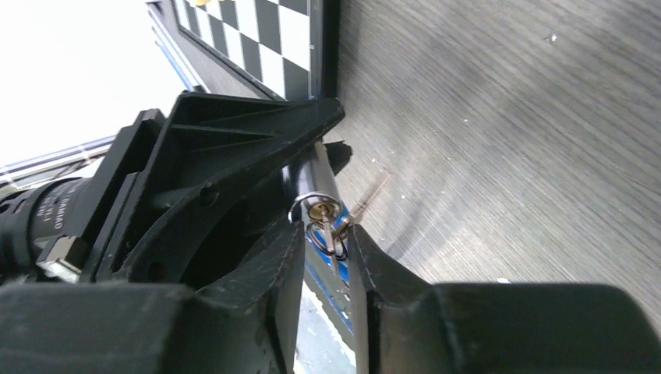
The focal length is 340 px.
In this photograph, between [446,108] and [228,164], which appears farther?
[446,108]

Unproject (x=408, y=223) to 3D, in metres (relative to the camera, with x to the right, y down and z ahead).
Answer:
(0.055, 0.025, 0.245)

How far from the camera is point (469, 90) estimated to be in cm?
16.5

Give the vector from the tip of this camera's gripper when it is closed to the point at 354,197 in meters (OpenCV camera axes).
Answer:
(0.022, -0.009, 0.140)

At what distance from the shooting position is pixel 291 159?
0.506 ft

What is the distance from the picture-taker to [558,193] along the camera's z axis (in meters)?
0.150

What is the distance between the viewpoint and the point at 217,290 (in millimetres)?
76

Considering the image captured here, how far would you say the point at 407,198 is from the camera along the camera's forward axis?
23.5 centimetres

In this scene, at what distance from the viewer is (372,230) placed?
287 mm

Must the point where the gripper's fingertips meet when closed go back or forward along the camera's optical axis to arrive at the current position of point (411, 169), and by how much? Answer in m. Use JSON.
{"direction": "forward", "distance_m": 0.070}

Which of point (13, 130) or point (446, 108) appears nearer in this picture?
point (446, 108)

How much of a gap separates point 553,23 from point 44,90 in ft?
2.525

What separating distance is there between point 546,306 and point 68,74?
783mm

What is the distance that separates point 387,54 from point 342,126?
0.250 ft

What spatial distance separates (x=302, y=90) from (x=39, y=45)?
56.2cm

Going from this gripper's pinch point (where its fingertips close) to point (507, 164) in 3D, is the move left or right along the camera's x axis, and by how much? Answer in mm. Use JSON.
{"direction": "right", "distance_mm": 89}

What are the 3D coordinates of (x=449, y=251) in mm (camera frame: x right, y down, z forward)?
(77, 42, 222)

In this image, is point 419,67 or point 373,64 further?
point 373,64

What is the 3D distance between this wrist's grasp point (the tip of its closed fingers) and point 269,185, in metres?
0.045

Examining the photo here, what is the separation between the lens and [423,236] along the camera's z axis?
9.31 inches

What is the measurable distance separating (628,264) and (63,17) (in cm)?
74.4

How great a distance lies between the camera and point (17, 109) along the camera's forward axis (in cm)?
59.3

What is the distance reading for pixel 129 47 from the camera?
62.9 cm

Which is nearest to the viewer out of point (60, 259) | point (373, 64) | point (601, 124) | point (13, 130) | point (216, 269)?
point (60, 259)

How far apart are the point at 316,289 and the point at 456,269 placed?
0.863 feet

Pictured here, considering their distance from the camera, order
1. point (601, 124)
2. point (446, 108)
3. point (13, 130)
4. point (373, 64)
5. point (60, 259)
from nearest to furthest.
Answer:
point (60, 259) → point (601, 124) → point (446, 108) → point (373, 64) → point (13, 130)

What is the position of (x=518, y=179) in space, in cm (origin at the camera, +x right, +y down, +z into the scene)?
(9.0, -0.4, 16.2)
